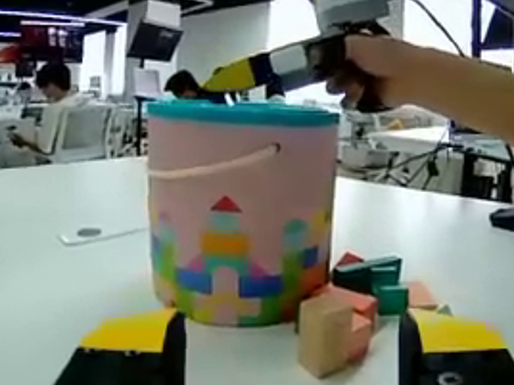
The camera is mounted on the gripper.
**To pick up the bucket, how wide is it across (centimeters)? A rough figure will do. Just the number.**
17

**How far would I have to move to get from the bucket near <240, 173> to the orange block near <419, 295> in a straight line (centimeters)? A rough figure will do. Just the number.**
23

